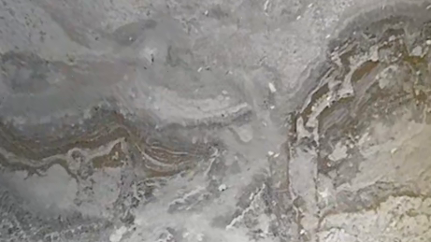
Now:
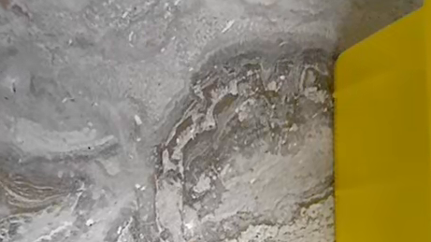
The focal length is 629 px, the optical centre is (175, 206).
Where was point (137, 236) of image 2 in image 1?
[270, 203]
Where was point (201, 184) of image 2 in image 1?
[337, 152]
